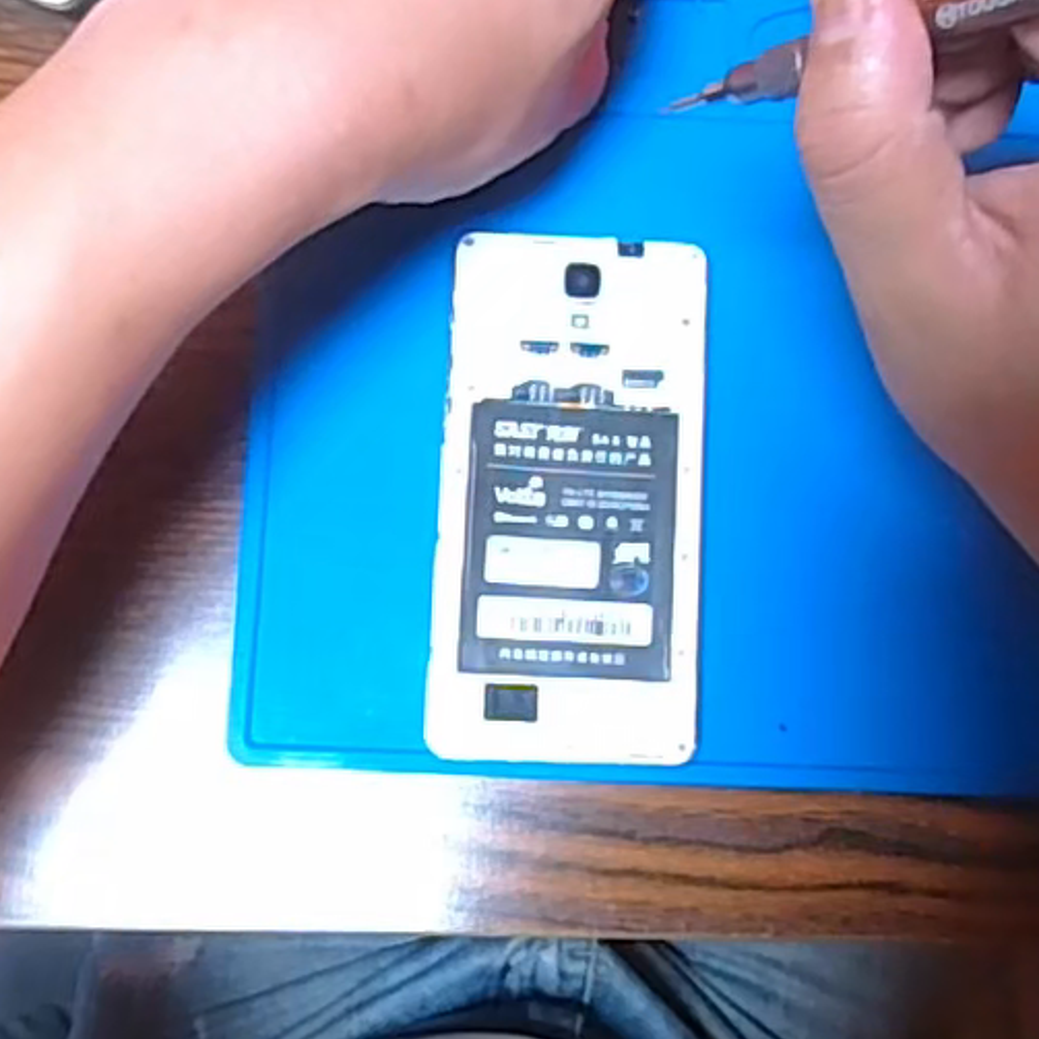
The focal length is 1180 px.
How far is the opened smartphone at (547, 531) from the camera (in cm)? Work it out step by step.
Edge pixels: (583, 237), (557, 767)
Actual size across the line of sight ~ 14.3 cm
Size in pixels = sqrt((583 - 557)**2 + (767 - 237)**2) = 531 px
Depth = focal length * actual size / size in pixels = 1180 * 14.3 / 531 = 31.8 cm
